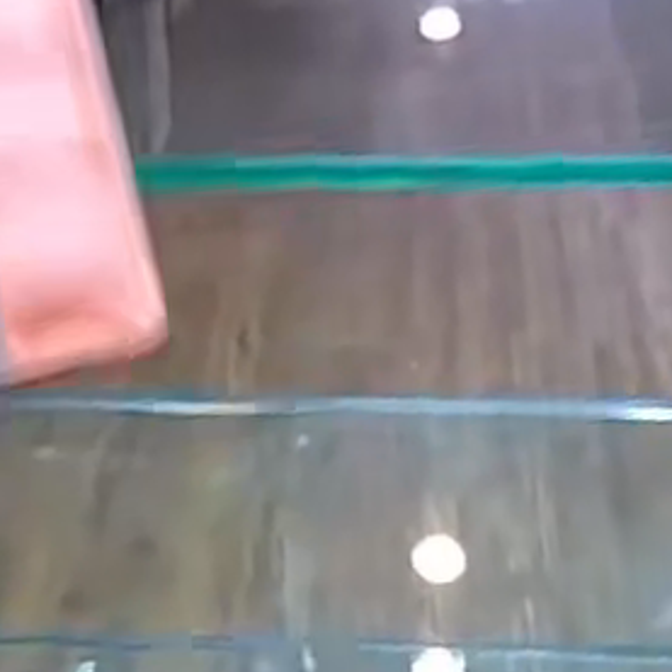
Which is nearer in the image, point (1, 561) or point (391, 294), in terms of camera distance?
point (1, 561)

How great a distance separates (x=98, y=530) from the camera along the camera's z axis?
2299 millimetres

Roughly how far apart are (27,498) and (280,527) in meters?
0.378

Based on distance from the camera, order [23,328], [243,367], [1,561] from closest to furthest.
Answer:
1. [23,328]
2. [1,561]
3. [243,367]

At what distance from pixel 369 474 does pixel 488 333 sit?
1.666ft

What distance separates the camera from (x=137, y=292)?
1.016 ft

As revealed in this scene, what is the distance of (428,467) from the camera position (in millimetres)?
2330

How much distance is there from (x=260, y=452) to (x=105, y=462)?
0.235 m

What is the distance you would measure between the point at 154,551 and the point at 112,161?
201.6cm

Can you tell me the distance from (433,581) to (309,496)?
0.245 metres

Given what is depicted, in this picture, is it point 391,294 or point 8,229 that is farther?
point 391,294

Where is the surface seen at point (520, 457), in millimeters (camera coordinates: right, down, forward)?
(262, 174, 2256)

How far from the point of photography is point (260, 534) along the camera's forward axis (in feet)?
7.632

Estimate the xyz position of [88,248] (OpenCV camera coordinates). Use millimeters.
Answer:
(-49, -17, 307)

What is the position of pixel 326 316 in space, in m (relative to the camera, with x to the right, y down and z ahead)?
(-0.018, -0.035, 2.830)

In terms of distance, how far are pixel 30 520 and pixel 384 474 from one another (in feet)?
1.745

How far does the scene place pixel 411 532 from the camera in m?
2.307

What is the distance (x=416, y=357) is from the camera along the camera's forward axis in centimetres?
272.9

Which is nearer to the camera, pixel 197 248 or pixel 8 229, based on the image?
pixel 8 229

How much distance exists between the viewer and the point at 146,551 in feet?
7.504

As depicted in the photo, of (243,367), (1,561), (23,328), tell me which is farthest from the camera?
(243,367)

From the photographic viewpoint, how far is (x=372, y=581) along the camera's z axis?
7.466ft

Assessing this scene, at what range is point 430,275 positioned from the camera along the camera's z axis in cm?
292.1
